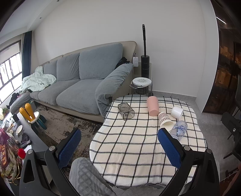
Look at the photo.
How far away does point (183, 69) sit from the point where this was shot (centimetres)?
Approximately 110.9 centimetres.
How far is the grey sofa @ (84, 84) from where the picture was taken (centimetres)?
Its depth is about 116.0 centimetres.
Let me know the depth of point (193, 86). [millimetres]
1174 millimetres or so.
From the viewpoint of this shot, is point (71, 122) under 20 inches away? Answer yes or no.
No
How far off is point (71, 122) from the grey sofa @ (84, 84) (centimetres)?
Just about 56.1 centimetres.
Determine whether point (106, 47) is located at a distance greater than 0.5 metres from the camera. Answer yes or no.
Yes
